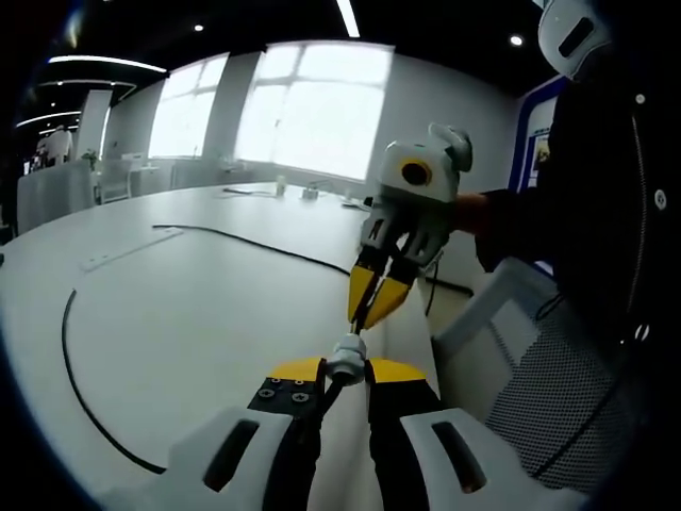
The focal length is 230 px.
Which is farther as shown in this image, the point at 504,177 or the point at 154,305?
the point at 504,177

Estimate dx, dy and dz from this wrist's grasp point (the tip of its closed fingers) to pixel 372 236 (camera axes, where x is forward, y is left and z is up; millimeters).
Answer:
(102, -24, 79)

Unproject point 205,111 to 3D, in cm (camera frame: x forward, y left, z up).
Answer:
(236.3, 208.2, 219.6)

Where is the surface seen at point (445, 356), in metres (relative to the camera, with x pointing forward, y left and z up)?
(0.274, -0.143, -0.140)

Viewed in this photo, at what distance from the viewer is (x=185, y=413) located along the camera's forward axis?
11.8 cm

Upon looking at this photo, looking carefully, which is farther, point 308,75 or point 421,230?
point 308,75

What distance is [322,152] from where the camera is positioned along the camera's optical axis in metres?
2.353

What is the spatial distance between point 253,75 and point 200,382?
3378 millimetres

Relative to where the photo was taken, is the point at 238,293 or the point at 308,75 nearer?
the point at 238,293

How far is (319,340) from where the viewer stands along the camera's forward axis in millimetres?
261

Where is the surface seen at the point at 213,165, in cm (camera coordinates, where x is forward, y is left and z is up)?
(240.6, 171.6, 120.3)

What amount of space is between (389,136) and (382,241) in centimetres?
229.9

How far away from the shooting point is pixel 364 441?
14.4 centimetres

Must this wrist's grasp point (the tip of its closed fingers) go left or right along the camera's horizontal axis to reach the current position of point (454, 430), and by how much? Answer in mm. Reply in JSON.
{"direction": "right", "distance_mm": 30}

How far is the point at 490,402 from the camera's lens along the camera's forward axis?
156 millimetres

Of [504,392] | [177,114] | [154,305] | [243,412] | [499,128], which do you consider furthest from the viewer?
[177,114]

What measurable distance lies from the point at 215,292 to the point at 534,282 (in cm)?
42.2

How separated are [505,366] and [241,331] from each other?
303mm

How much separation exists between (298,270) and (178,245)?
0.918 ft

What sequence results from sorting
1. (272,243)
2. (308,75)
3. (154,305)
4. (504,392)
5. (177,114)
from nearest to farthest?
(504,392) < (154,305) < (272,243) < (308,75) < (177,114)

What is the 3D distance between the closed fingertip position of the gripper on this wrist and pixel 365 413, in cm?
10.6

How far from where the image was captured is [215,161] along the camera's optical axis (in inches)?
95.12

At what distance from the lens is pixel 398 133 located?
2.054m

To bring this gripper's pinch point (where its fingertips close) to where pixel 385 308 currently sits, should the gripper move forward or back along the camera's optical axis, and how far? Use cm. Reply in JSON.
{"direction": "forward", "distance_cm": 6.6}

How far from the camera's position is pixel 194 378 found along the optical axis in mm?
155

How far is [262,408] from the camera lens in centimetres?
6.3

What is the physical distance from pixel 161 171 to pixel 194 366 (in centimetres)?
382.8
